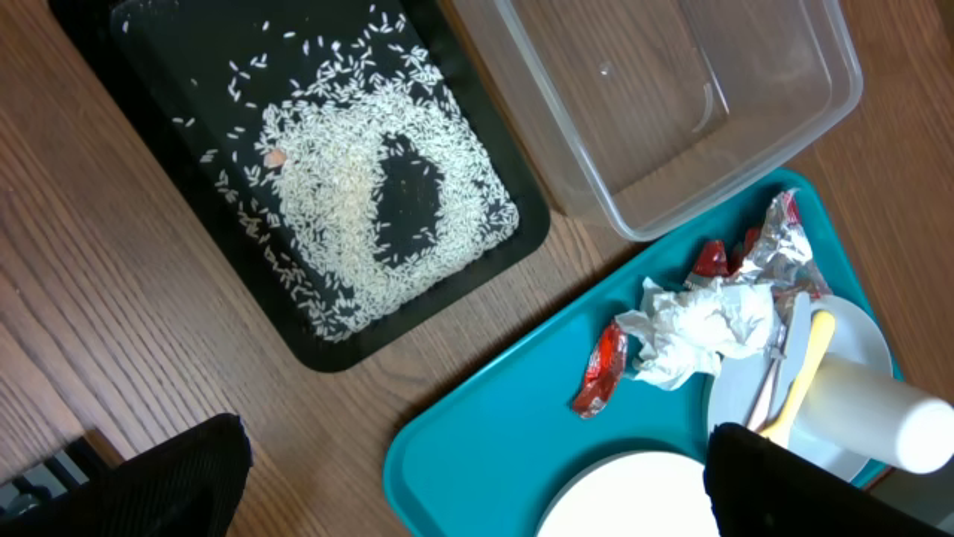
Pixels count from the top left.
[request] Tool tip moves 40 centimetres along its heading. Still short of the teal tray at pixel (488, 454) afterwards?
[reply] Nope.
